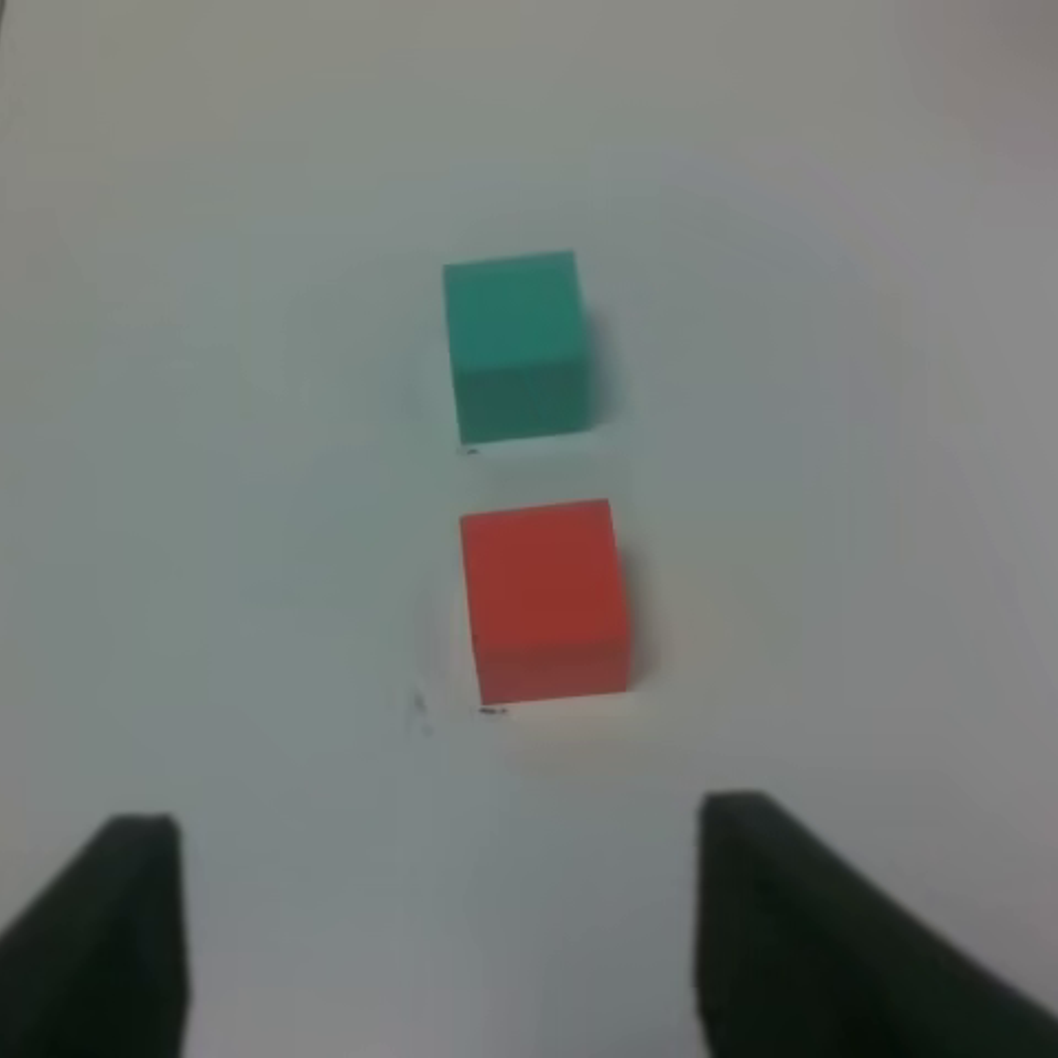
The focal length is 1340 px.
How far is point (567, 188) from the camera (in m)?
0.47
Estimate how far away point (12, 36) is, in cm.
53.8
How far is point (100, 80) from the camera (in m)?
0.52
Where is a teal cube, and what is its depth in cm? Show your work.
Location: (514, 344)
Opposite edges: (511, 259), (532, 438)
Size in pixels = sqrt((532 - 511)^2 + (438 - 259)^2) = 180 px
True size: about 5.4 cm
Distance = focal length * true size / size in pixels = 1340 * 5.4 / 180 = 40.2 cm
